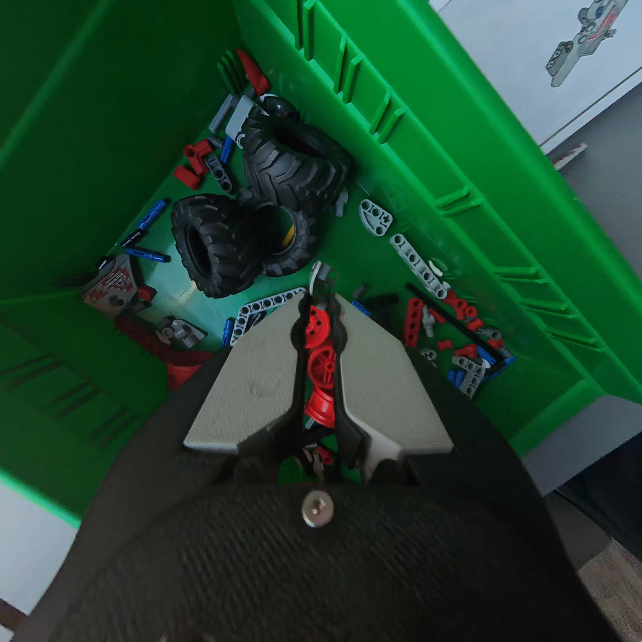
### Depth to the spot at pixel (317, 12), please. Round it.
Approximately 9 centimeters

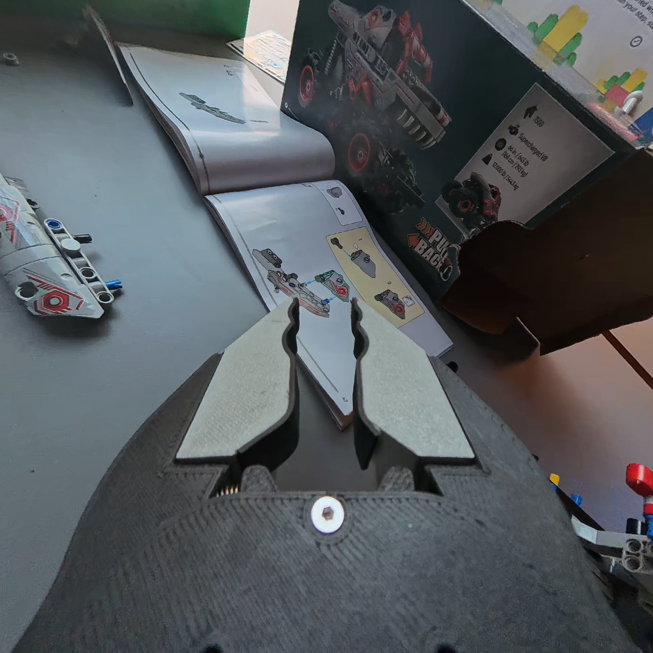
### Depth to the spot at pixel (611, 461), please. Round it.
Approximately 23 centimeters

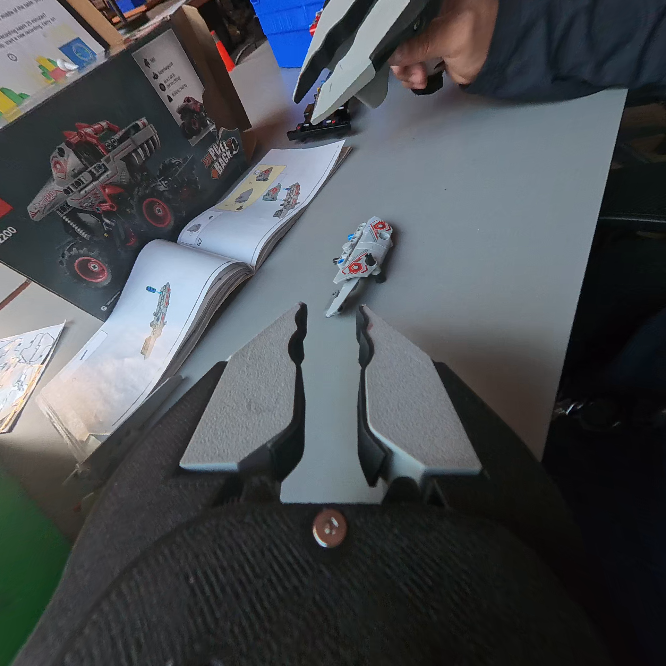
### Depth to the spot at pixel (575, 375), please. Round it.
Approximately 21 centimeters

